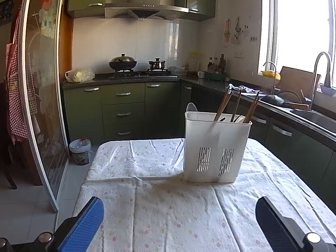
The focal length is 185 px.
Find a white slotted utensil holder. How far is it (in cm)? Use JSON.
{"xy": [215, 150], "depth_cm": 40.0}
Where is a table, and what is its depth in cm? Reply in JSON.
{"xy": [177, 236], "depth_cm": 29.7}
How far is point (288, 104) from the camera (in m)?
0.985
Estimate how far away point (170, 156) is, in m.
0.549
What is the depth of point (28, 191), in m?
1.223
